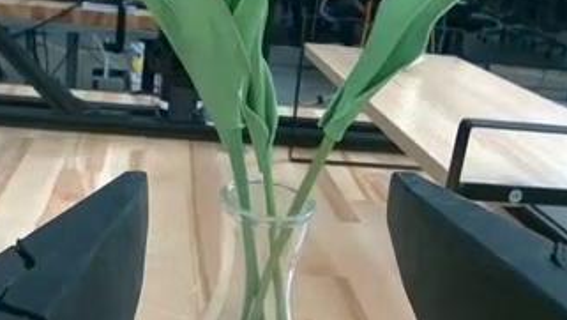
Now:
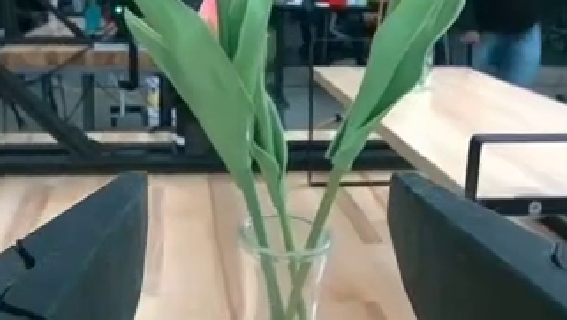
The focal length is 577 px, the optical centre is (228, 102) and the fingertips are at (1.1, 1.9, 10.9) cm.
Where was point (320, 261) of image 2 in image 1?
[300, 231]
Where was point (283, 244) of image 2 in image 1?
[265, 210]
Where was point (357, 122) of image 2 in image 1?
[355, 91]
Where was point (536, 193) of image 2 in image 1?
[517, 182]
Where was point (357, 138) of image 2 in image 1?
[352, 108]
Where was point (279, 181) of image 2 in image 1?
[268, 146]
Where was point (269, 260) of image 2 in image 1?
[249, 224]
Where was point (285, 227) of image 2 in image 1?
[268, 193]
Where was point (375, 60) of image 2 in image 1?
[378, 30]
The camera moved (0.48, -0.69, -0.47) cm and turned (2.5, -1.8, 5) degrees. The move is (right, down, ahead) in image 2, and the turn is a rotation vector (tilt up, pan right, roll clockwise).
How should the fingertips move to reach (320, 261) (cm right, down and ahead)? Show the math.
In image 1: (300, 231)
Lens distortion: small
Without the rotation = (300, 231) rotated by (-2.5, 1.8, -5) degrees = (332, 251)
Shift in x = 332 - 320 = 12 px
Pixels from centre = 332 - 228 = 104 px
Depth = (focal length · move right - pixels from centre · move ahead) / shift = (577 · 0.48 - 104 · (-0.47)) / 12 = (276.96 - (-48.88)) / 12 = 325.84 / 12 = 27.2 cm
Right of the camera = (x - centre x) · depth / focal length = (320 - 228) · 27.2 / 577 = 4.3 cm
Down from the camera = (y - centre y) · depth / focal length = (261 - 102) · 27.2 / 577 = 7.5 cm
Offset = (right, down, depth) - fingertips = (4.3, 7.5, 27.2) - (1.1, 1.9, 10.9) = (3.2, 5.6, 16.3) cm
Would the fingertips close on that exact spot? no
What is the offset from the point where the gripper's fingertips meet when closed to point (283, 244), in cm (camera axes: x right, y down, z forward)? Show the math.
In image 1: (265, 210)
Lens distortion: small
Without the rotation = (265, 210) rotated by (-2.5, 1.8, -5) degrees = (294, 232)
Shift in y = 232 - 244 = -12 px
Pixels from centre = 232 - 102 = 130 px
Depth = (focal length · move down - pixels from centre · move ahead) / shift = (577 · (-0.69) - 130 · (-0.47)) / (-12) = (-398.13 - (-61.1)) / (-12) = -337.03 / (-12) = 28.1 cm
Right of the camera = (x - centre x) · depth / focal length = (283 - 228) · 28.1 / 577 = 2.7 cm
Down from the camera = (y - centre y) · depth / focal length = (244 - 102) · 28.1 / 577 = 6.9 cm
Offset = (right, down, depth) - fingertips = (2.7, 6.9, 28.1) - (1.1, 1.9, 10.9) = (1.6, 5.0, 17.2) cm
Would the fingertips close on that exact spot? no
